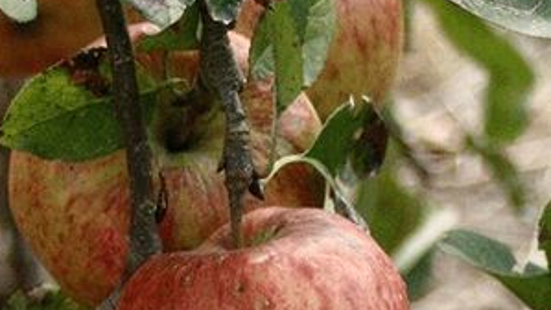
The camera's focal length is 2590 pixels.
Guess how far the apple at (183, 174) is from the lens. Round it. 0.64 meters.
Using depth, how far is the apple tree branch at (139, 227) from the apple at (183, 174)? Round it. 0.03 meters.
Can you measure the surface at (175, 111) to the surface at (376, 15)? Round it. 0.07 meters.
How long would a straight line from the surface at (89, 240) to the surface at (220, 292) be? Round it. 0.06 meters.
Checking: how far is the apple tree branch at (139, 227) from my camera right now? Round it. 0.62 meters.
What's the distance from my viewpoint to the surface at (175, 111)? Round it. 0.64 meters.
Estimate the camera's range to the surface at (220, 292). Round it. 0.59 meters.
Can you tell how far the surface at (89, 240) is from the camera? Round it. 0.64 meters.
